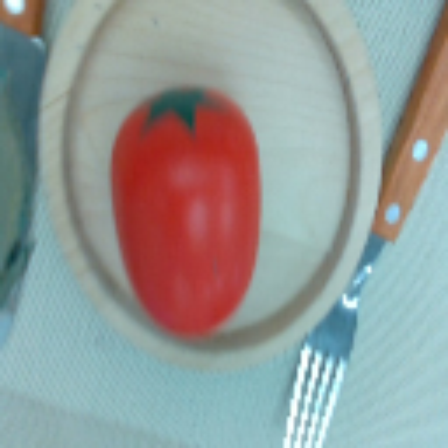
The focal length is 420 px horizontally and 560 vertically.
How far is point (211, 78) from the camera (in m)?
0.18
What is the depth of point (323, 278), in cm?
19.9
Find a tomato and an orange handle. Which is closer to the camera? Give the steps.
Tomato: at (183, 208), depth ≈ 15.0 cm
Orange handle: at (411, 148), depth ≈ 18.8 cm
Comparison: 15.0 < 18.8
Answer: tomato
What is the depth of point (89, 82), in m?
0.18
